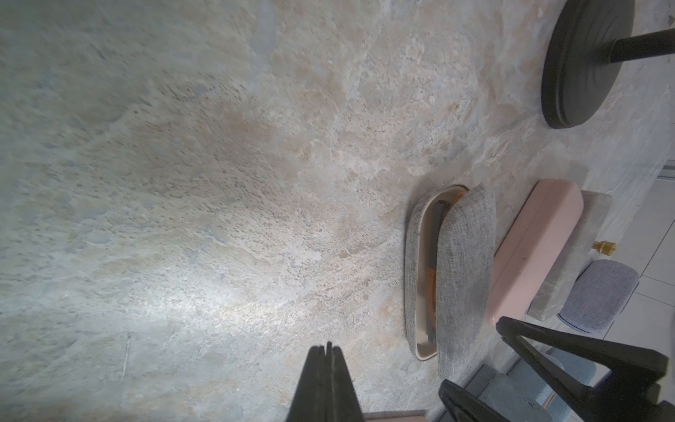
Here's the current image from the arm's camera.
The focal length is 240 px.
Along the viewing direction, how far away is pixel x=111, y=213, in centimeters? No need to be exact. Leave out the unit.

10

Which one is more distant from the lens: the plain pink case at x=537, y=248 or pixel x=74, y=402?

plain pink case at x=537, y=248

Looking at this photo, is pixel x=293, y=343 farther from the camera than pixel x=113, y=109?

yes

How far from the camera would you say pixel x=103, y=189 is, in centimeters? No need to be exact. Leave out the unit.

10

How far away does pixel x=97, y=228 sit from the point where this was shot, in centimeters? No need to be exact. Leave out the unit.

10

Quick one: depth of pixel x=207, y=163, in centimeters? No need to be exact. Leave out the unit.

11

